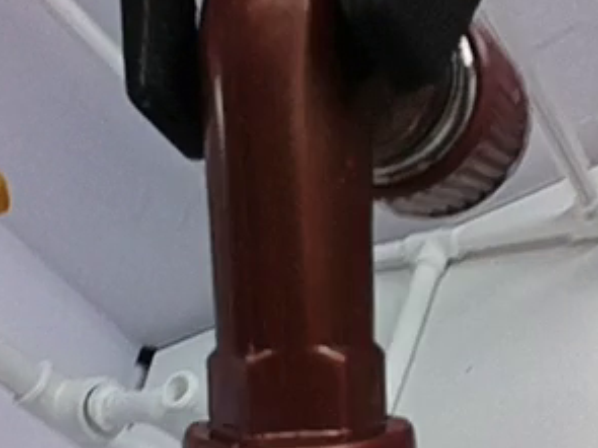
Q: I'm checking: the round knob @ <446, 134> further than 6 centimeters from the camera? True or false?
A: True
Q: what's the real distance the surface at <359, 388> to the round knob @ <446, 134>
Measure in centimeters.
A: Roughly 4.7 centimeters in a straight line.
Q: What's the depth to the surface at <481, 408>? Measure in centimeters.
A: 57.8 centimeters, roughly.
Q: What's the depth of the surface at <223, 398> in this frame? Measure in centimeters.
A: 7.6 centimeters.
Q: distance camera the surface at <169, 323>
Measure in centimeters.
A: I'd estimate 100.8 centimeters.
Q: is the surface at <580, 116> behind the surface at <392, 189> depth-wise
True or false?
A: True
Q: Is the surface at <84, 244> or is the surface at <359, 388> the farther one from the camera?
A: That's the surface at <84, 244>.
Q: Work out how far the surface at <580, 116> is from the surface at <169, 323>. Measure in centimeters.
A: The distance is about 64.3 centimeters.
